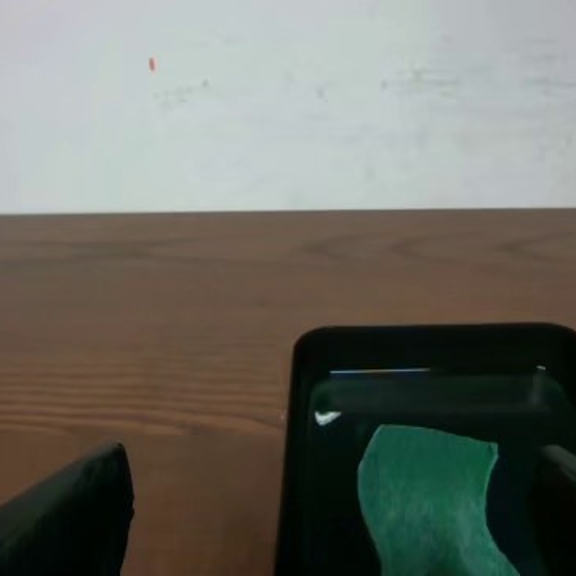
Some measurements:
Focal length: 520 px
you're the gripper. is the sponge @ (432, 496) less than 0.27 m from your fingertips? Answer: Yes
